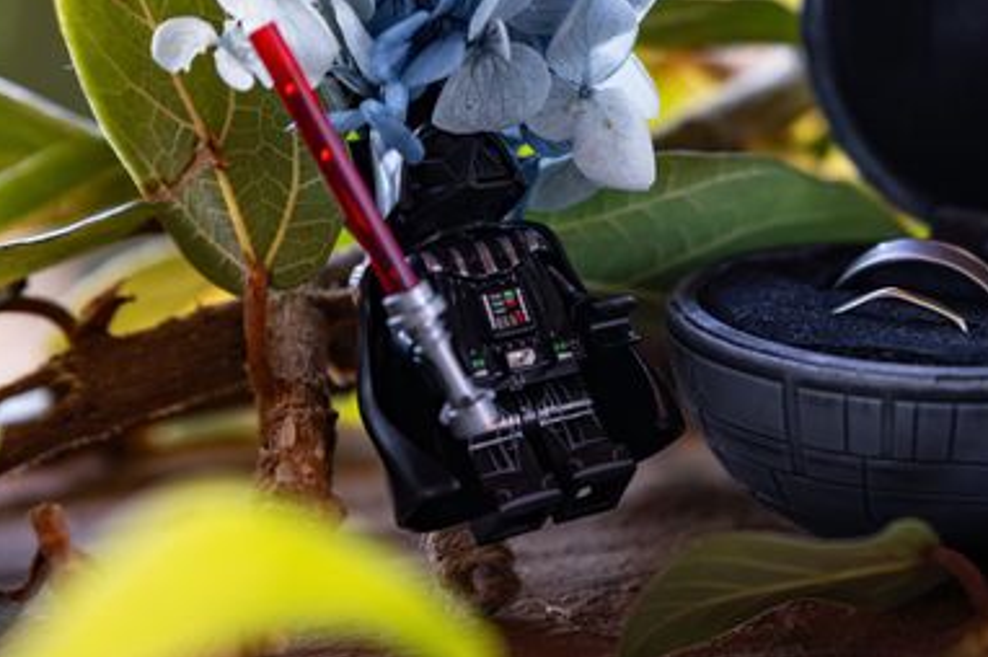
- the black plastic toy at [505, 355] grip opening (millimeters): 27
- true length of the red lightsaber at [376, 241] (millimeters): 41
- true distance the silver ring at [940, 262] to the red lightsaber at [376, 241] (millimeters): 57
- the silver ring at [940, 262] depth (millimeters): 243
